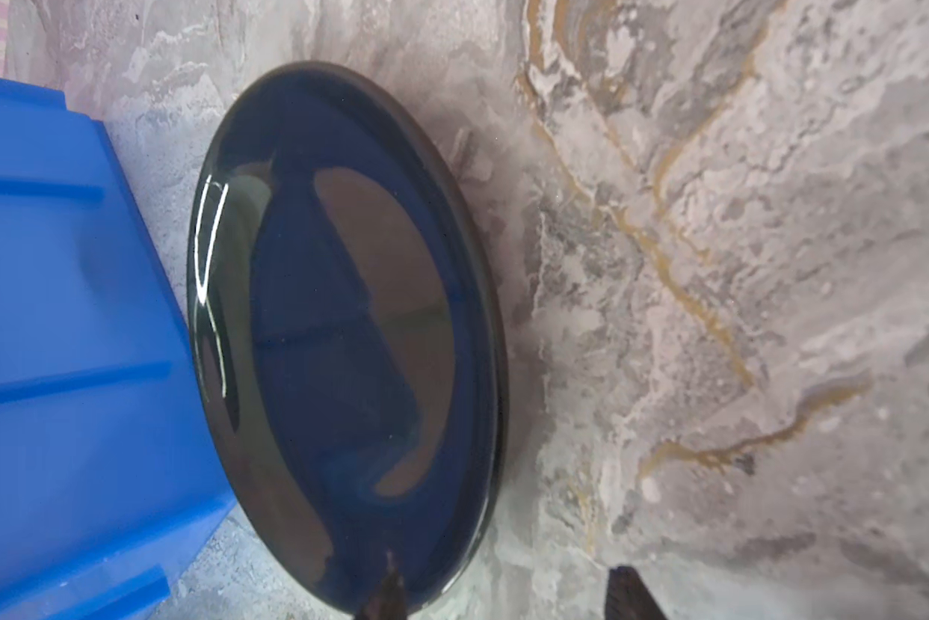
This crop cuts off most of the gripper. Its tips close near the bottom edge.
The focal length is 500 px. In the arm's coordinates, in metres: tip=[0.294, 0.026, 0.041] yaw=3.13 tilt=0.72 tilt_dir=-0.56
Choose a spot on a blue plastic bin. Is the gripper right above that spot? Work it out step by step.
Blue plastic bin: pixel (48, 487)
Spot straight below the gripper: (584, 527)
Gap right in the image ≈ -0.163 m
Gap up in the image ≈ -0.012 m (as if seen from straight overhead; perspective puts the point's pixel above the landing spot)
Image right, in the arm's axes = (cos(yaw), sin(yaw)) = (cos(3.13), sin(3.13)) = (-1.000, 0.012)
Image up, in the arm's axes = (-sin(yaw), cos(yaw)) = (-0.012, -1.000)
Move = gap right × image right + gap up × image up = -0.163 × (-1.000, 0.012) + (-0.012) × (-0.012, -1.000) = (0.163, 0.010) m
Target = tip + move = (0.294, 0.026) + (0.163, 0.010) = (0.457, 0.036) m
Distance to move = √(0.163² + 0.010²) = 0.163 m
Lined up (within 0.02 m)? 0.163 ≥ 0.02, so no
